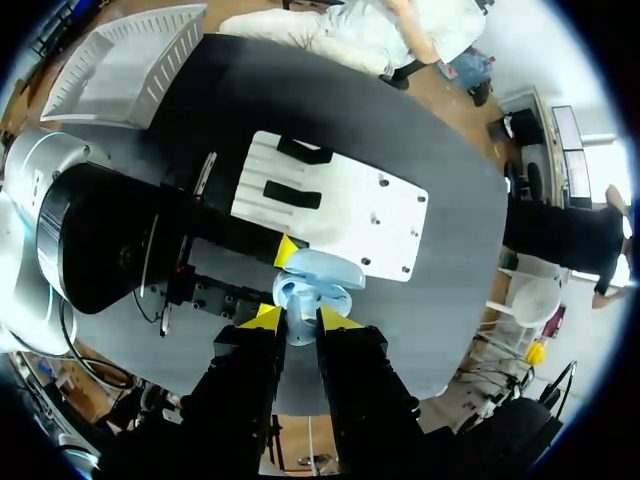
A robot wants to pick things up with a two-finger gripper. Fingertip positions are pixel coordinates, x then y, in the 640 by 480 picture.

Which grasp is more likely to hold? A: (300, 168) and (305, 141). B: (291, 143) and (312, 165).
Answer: A

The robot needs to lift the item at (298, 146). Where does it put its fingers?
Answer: [[297, 168], [305, 141]]

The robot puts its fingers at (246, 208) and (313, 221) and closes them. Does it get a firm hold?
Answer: No

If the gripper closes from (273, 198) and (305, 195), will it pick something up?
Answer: No

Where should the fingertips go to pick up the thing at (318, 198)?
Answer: [[285, 212], [293, 181]]

